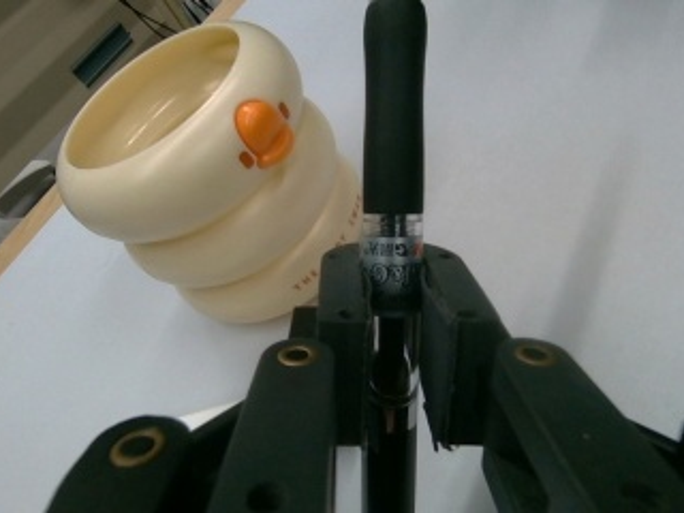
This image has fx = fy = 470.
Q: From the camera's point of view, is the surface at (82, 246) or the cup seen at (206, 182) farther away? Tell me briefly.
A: The surface at (82, 246) is farther.
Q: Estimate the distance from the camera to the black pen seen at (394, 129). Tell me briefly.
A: The depth is 8.8 cm.
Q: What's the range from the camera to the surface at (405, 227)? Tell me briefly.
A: Approximately 8.9 cm.
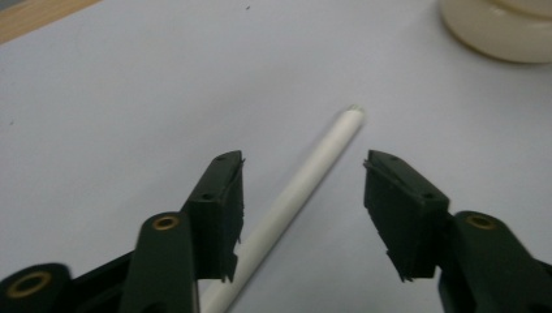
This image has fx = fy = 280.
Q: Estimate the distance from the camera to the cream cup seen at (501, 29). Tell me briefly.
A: The depth is 16.5 cm.
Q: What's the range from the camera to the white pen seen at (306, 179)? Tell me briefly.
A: Approximately 14.9 cm.
